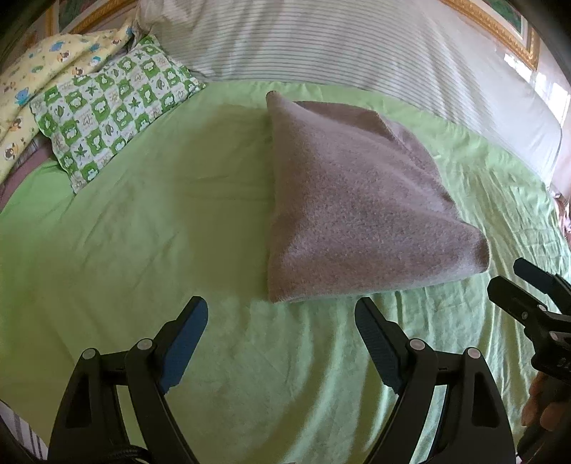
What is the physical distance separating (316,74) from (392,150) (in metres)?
0.313

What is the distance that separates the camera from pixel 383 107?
0.382 metres

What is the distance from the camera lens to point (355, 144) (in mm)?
229

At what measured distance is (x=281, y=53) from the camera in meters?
0.359

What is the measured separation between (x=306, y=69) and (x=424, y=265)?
1.541ft

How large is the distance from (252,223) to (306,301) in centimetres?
10.4

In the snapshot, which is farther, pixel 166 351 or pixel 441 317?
pixel 441 317

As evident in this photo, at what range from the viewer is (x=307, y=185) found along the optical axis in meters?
0.191

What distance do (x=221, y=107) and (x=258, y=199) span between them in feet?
0.853

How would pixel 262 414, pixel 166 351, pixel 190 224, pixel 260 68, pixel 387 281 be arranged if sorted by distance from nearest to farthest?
pixel 166 351, pixel 262 414, pixel 387 281, pixel 190 224, pixel 260 68

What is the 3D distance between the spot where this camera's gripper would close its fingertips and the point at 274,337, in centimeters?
6.8

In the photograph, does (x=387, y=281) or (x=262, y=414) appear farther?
(x=387, y=281)

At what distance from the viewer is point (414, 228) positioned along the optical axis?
7.07 inches

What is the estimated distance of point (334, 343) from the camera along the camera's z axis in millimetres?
172

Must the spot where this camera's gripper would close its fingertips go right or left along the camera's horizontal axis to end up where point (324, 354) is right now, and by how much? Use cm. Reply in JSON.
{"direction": "right", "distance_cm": 3.7}

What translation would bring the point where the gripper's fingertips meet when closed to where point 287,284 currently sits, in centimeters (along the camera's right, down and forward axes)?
(0.5, 0.2, 4.3)

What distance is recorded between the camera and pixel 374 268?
0.567 feet

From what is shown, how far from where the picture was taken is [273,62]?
38.3 centimetres

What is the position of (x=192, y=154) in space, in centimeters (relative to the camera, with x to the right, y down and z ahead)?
(-14.6, -13.5, 31.7)

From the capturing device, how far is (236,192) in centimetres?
27.0

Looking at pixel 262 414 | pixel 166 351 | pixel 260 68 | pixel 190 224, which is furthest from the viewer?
pixel 260 68

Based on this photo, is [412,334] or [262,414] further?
[412,334]

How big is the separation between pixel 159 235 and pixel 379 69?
0.536 m

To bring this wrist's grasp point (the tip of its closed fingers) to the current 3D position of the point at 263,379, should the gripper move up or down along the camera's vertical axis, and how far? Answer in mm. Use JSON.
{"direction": "down", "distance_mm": 81}

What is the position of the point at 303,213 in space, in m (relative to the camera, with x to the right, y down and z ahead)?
(0.018, -0.021, 0.182)

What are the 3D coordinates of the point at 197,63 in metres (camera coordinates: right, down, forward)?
(-0.209, -0.430, 0.385)

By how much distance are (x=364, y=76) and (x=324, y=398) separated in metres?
0.571
